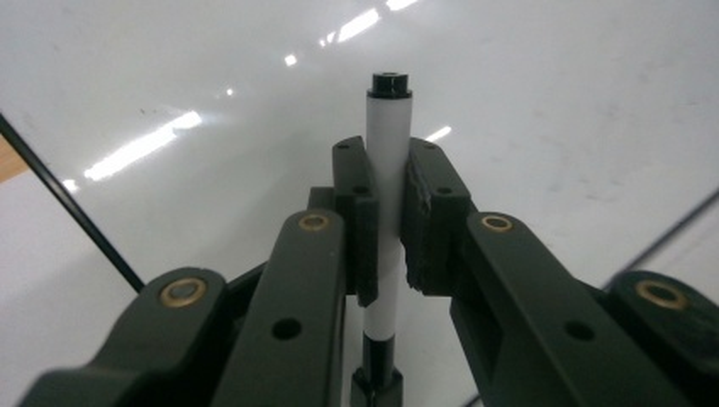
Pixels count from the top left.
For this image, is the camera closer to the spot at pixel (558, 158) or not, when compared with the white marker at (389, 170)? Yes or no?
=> no
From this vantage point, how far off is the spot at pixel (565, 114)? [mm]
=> 146 mm
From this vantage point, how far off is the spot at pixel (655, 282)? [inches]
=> 2.5 in
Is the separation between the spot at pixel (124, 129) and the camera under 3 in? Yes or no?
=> no
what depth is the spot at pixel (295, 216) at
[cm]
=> 8.1 cm
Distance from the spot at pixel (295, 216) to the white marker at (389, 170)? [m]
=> 0.030 m
